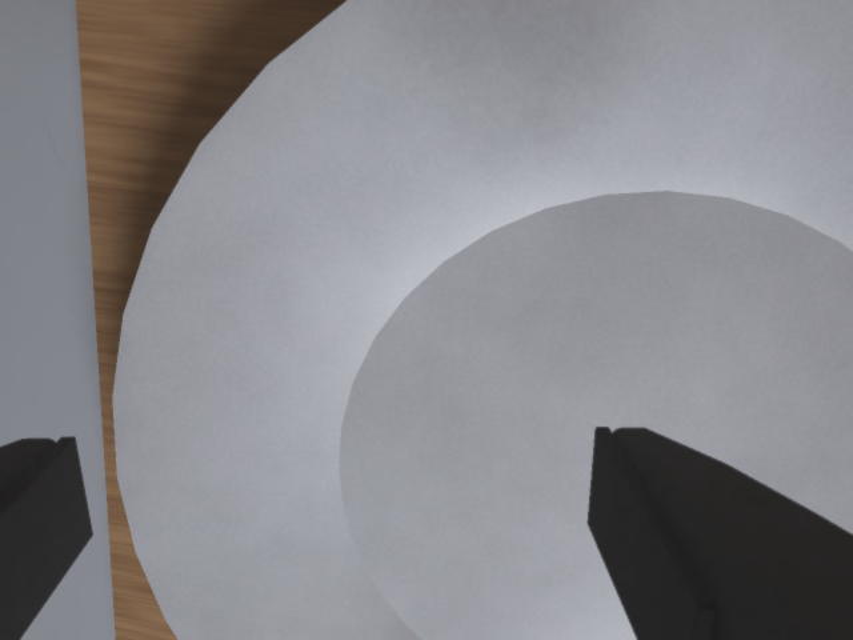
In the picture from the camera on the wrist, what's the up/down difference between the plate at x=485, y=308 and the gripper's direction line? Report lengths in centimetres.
up: 1.0 cm
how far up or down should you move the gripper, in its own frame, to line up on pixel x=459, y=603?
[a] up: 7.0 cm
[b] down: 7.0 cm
[b] down: 7.0 cm
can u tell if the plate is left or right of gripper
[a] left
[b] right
[b] right
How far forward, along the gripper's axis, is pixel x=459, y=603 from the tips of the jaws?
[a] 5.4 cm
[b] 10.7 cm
[a] 5.4 cm
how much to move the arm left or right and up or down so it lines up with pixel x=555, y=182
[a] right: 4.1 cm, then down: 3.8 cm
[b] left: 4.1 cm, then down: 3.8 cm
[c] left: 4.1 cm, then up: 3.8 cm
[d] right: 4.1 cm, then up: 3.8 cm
[d] right: 4.1 cm, then up: 3.8 cm
